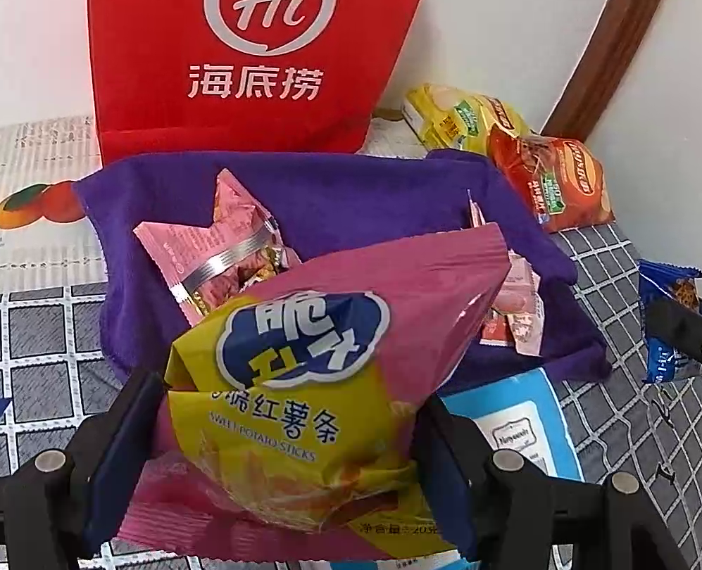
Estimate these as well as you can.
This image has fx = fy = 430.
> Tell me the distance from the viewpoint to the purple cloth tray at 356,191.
around 349 mm
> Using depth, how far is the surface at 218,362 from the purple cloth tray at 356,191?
around 274 mm
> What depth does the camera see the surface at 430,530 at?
around 103 mm
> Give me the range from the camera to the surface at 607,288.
around 419 mm
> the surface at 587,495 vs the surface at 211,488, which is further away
the surface at 211,488
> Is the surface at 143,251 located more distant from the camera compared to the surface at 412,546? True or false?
true
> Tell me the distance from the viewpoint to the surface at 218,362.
around 93 mm
